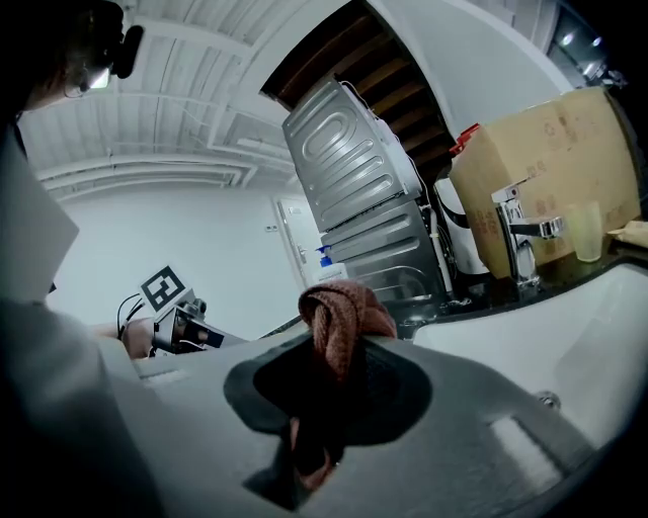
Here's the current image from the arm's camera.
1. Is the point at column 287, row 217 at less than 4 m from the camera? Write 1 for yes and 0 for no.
1
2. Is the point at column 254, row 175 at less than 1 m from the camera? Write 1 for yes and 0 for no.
0
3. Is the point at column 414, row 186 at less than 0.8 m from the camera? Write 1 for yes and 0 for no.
1
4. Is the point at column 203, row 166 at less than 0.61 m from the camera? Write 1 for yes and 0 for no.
0
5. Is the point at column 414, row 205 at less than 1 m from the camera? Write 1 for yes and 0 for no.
1
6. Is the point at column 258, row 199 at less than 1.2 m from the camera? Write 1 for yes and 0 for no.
0
